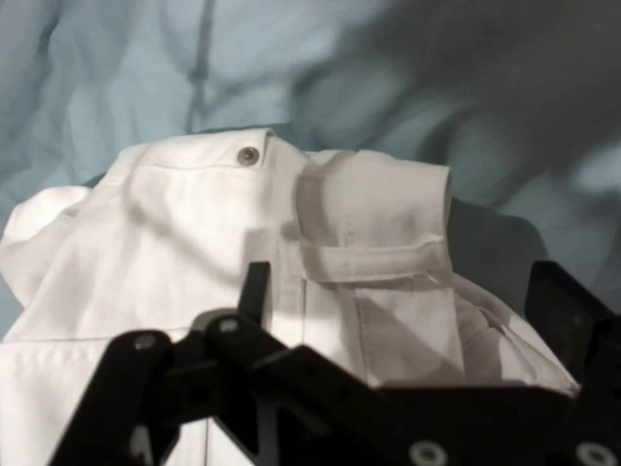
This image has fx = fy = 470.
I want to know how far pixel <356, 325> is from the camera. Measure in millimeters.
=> Approximately 168 mm.
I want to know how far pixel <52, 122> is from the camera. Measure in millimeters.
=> Approximately 308 mm.
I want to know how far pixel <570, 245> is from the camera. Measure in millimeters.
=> Approximately 212 mm.
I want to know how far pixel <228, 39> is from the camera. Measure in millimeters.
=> Approximately 261 mm.
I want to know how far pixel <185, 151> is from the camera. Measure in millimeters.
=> Approximately 215 mm.
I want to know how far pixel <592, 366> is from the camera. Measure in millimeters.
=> Approximately 92 mm.
